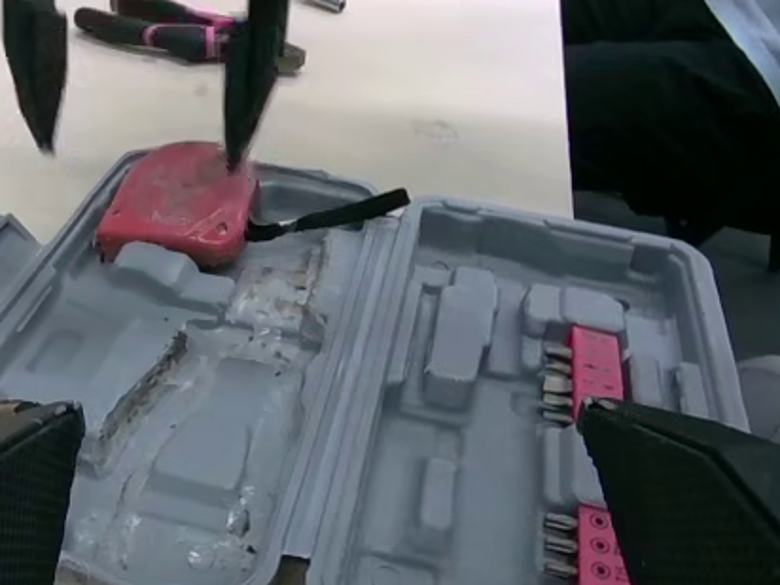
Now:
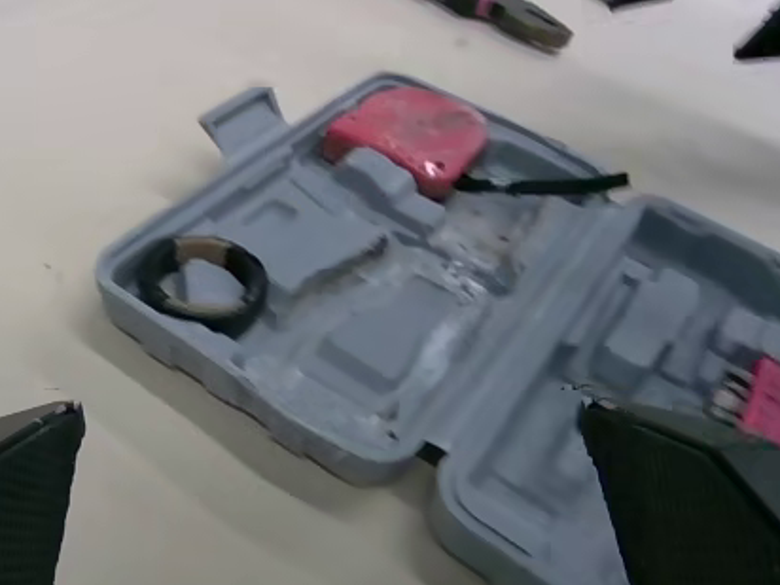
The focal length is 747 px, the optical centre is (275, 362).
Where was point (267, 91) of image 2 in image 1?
[9, 219]
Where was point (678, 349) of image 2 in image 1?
[496, 345]
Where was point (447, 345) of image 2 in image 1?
[278, 425]
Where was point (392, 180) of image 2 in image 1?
[170, 269]
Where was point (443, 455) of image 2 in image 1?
[306, 562]
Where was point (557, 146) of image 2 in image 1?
[321, 176]
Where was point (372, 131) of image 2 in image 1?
[136, 217]
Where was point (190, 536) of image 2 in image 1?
out of view
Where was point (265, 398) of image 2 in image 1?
[101, 573]
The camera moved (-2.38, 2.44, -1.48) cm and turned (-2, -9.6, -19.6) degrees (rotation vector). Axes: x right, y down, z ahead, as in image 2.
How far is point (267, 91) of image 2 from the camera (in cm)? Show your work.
In image 1: (9, 219)
Lens distortion: small
Corrected for the turn = (9, 219) rotated by (2, 9.6, 19.6) degrees = (204, 140)
Parallax in x = 204 − 267 = -63 px
Pixels from centre = 204 − 275 = -71 px
Depth = (focal length × move right − pixels from centre × move ahead) ÷ parallax = (747 × (-2.38) − (-71) × (-1.48)) ÷ (-63) = (-1777.86 − 105.08) ÷ (-63) = -1882.94 ÷ (-63) = 29.9 cm
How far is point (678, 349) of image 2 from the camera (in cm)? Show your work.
In image 1: (496, 345)
Lens distortion: small
Corrected for the turn = (496, 345) rotated by (2, 9.6, 19.6) degrees = (635, 420)
Parallax in y = 420 − 349 = 71 px
Pixels from centre = 420 − 362 = 58 px
Depth = (focal length × move down − pixels from centre × move ahead) ÷ parallax = (747 × 2.44 − 58 × (-1.48)) ÷ 71 = (1822.68 − (-85.84)) ÷ 71 = 1908.52 ÷ 71 = 26.9 cm
